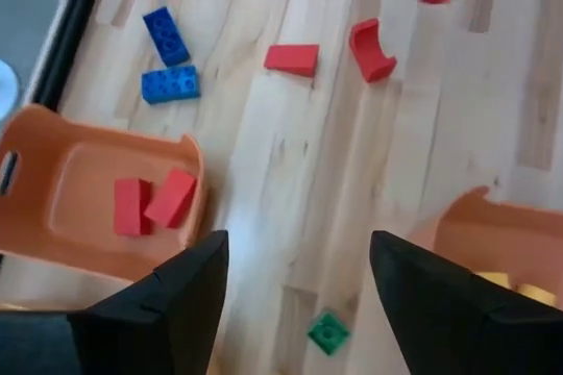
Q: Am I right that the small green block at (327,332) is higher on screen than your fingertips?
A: No.
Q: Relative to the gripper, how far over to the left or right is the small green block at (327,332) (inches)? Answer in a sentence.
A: To be in line with the small green block at (327,332), the fingertips should slide 1.8 in right.
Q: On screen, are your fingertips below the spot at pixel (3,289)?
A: No.
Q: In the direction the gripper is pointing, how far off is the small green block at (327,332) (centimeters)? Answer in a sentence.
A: The small green block at (327,332) lies ahead of the gripper tips, along the gripper axis, by 17.0 cm.
